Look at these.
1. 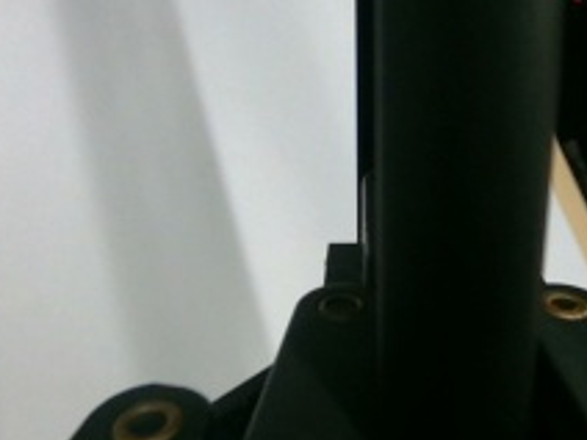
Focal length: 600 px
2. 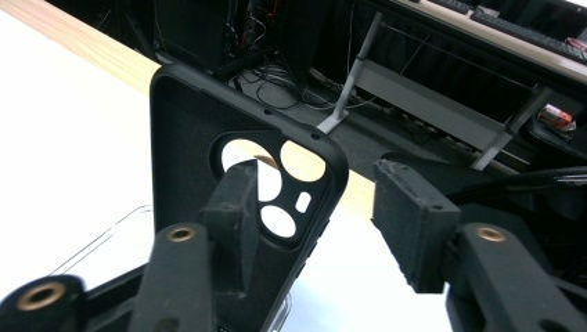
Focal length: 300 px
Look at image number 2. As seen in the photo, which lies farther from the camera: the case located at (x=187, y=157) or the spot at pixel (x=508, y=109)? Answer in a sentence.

Measured from the camera, the farther of the case located at (x=187, y=157) and the spot at pixel (x=508, y=109) is the spot at pixel (x=508, y=109).

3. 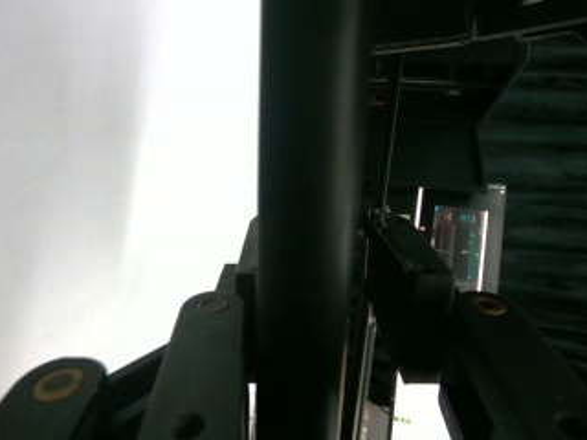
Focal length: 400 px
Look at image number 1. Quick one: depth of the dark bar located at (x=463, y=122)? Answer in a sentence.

The dark bar located at (x=463, y=122) appears at a camera distance of 4.4 centimeters.

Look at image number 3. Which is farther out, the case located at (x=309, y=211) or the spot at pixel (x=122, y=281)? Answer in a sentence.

Given the case located at (x=309, y=211) and the spot at pixel (x=122, y=281), the farther one from the lens is the spot at pixel (x=122, y=281).

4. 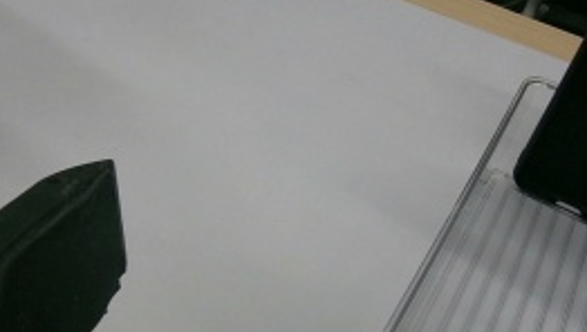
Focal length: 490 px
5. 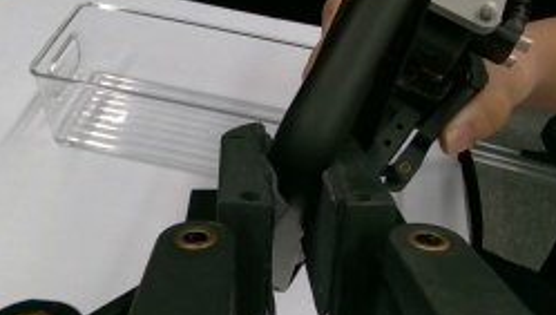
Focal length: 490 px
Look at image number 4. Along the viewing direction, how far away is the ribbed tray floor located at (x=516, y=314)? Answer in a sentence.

The range from the camera to the ribbed tray floor located at (x=516, y=314) is 24.2 centimeters.

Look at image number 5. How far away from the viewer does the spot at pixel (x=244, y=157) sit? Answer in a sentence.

The spot at pixel (x=244, y=157) is at a depth of 9.7 centimeters.

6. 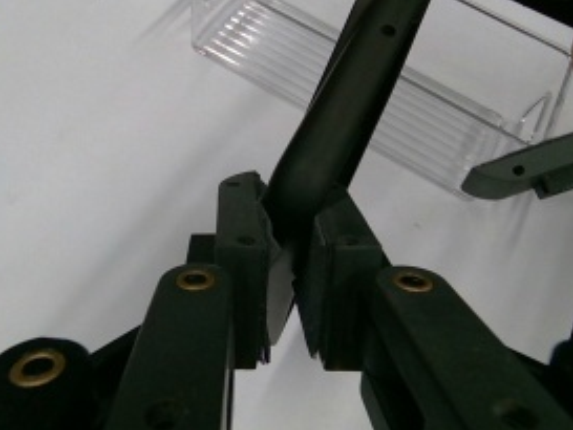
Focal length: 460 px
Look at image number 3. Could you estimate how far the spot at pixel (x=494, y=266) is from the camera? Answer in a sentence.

Along the camera's viewing axis, the spot at pixel (x=494, y=266) is 156.0 centimeters out.

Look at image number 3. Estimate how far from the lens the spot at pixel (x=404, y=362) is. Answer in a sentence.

The spot at pixel (x=404, y=362) appears at a camera distance of 7.4 centimeters.

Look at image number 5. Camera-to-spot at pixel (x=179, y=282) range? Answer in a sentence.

The spot at pixel (x=179, y=282) appears at a camera distance of 6.4 centimeters.

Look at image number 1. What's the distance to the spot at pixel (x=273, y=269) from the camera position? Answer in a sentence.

The camera depth at the spot at pixel (x=273, y=269) is 23.4 centimeters.

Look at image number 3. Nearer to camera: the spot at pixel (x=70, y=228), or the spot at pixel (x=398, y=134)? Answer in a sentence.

For the spot at pixel (x=70, y=228) versus the spot at pixel (x=398, y=134), closer to the camera is the spot at pixel (x=70, y=228).

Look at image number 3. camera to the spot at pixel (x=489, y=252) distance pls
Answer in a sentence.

The range from the camera to the spot at pixel (x=489, y=252) is 156.7 centimeters.

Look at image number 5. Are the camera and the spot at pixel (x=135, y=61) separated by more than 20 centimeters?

Yes

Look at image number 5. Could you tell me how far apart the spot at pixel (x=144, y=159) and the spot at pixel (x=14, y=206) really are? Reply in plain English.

Straight-line distance, the spot at pixel (x=144, y=159) to the spot at pixel (x=14, y=206): 10.1 centimeters.

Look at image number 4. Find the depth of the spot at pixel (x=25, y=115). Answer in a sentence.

The distance from the camera to the spot at pixel (x=25, y=115) is 32.4 centimeters.

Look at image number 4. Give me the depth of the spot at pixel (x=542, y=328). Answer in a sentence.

The camera is separated from the spot at pixel (x=542, y=328) by 23.8 centimeters.

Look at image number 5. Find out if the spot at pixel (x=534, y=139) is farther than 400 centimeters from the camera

No

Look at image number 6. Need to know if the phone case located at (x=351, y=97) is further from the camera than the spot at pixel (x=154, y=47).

No

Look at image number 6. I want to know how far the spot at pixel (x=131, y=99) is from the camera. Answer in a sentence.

The estimated depth of the spot at pixel (x=131, y=99) from the camera is 33.1 centimeters.

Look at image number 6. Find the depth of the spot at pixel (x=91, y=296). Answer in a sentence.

The spot at pixel (x=91, y=296) lies at roughly 26.6 centimeters from the camera.

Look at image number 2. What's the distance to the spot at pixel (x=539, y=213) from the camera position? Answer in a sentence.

The spot at pixel (x=539, y=213) lies at roughly 73.7 centimeters from the camera.

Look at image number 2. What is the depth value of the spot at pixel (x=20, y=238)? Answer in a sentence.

The picture puts the spot at pixel (x=20, y=238) at a depth of 20.9 centimeters.

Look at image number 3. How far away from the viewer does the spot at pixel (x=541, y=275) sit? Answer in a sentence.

The distance between the lens and the spot at pixel (x=541, y=275) is 190.5 centimeters.

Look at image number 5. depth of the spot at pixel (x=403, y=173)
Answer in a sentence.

From the lens, the spot at pixel (x=403, y=173) is about 21.8 centimeters away.

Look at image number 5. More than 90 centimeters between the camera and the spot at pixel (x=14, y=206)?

No

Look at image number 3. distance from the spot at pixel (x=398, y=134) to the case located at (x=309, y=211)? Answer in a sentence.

The segment joining the spot at pixel (x=398, y=134) and the case located at (x=309, y=211) has a length of 184.5 centimeters.

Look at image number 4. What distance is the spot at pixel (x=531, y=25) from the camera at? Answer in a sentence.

The spot at pixel (x=531, y=25) has a depth from the camera of 47.2 centimeters.

